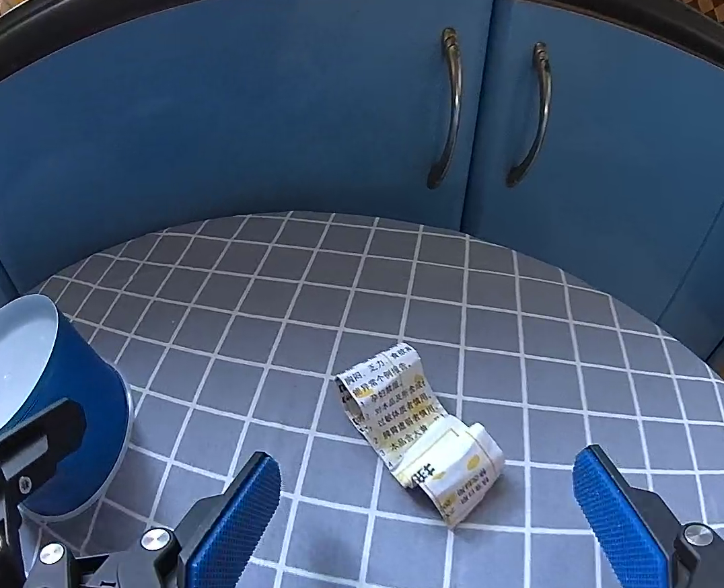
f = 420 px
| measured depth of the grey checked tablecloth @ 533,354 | 17.1cm. |
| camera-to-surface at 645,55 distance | 23.1cm. |
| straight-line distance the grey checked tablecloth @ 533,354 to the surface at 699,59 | 33.1cm. |
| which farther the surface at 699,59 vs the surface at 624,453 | The surface at 699,59. |
